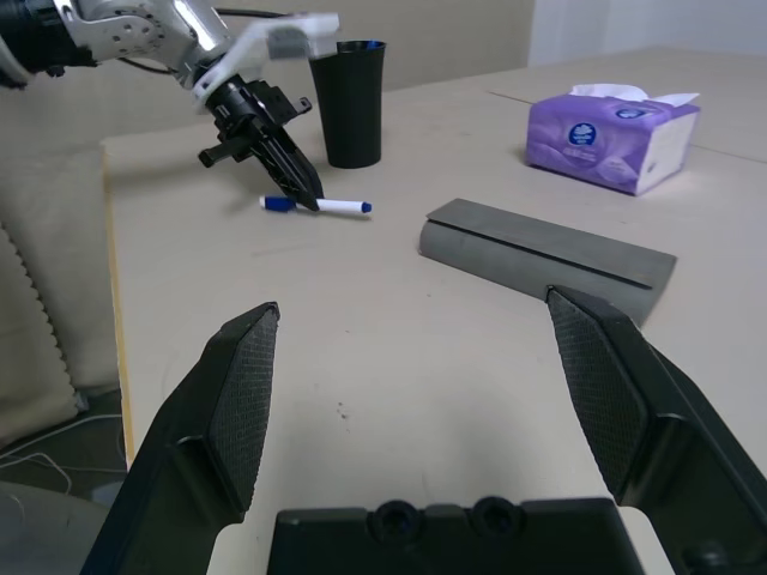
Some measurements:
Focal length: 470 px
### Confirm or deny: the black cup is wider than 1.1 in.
Yes

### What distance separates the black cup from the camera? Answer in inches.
Roughly 18.5 in

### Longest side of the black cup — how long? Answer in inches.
Roughly 5.1 in

